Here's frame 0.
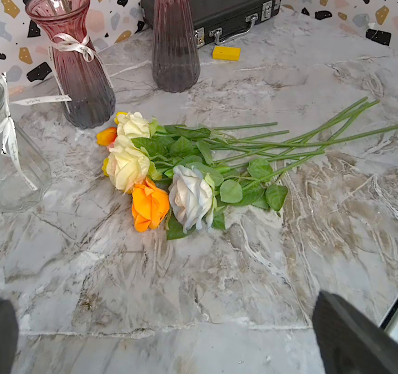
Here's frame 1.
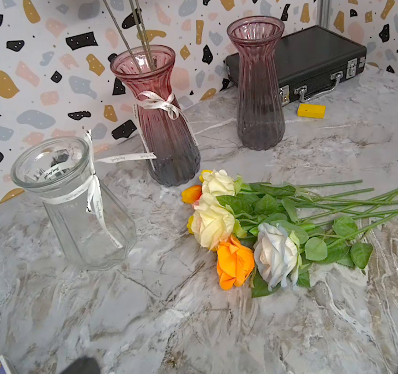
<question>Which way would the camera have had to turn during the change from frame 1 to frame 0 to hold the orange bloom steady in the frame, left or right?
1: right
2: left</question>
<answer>2</answer>
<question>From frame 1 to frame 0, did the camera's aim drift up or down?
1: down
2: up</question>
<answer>1</answer>
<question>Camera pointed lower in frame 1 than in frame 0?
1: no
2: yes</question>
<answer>1</answer>
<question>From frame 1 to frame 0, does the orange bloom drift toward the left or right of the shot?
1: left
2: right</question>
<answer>1</answer>
